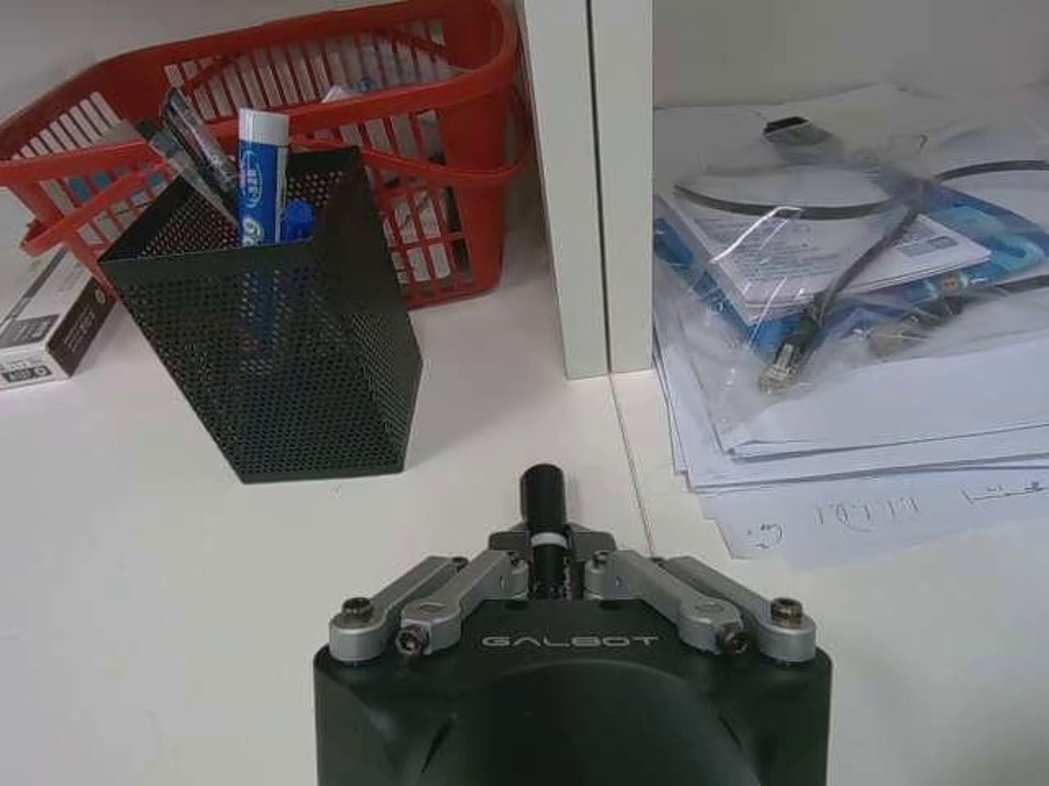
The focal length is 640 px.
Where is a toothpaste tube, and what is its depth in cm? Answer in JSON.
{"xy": [259, 146], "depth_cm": 22.1}
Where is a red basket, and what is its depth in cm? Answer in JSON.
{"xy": [417, 99], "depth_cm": 25.7}
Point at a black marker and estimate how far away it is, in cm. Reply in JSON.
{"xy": [543, 501], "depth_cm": 21.2}
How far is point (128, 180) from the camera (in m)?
0.258
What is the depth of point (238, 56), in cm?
38.9
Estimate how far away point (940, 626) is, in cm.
18.9
